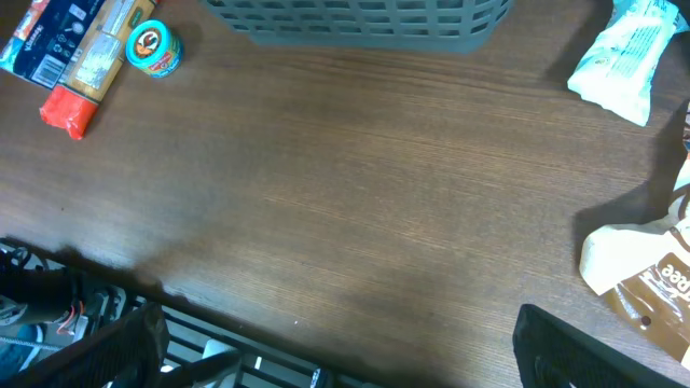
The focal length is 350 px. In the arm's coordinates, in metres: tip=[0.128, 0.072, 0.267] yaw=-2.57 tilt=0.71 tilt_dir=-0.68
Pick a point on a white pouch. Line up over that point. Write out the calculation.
White pouch: at (609, 80)
Spot straight below the gripper: (414, 289)
Error right in the picture ~ 0.185 m
Error up in the picture ~ 0.186 m
Picture right, in the arm's axes = (cos(yaw), sin(yaw)) = (cos(-2.57), sin(-2.57)) = (-0.841, -0.541)
Picture up, in the arm's axes = (-sin(yaw), cos(yaw)) = (0.541, -0.841)
Move = error right * picture right + error up * picture up = 0.185 * (-0.841, -0.541) + 0.186 * (0.541, -0.841) = (-0.055, -0.257) m
Goal = tip + move = (0.128, 0.072) + (-0.055, -0.257) = (0.073, -0.185) m
Distance to move = sqrt((-0.055)**2 + (-0.257)**2) = 0.263 m
Lined up to begin with (within 0.02 m)? 0.263 >= 0.02, so no
